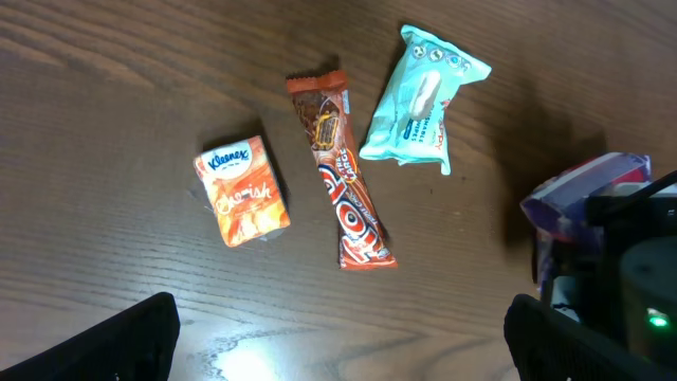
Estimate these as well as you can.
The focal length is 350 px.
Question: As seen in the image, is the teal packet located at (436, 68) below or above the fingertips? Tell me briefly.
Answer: The teal packet located at (436, 68) appears above the fingertips in the image.

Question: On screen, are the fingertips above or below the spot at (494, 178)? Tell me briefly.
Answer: In the photo, the fingertips are below the spot at (494, 178).

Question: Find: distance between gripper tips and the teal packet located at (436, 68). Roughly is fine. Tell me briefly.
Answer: I estimate 0.24 m.

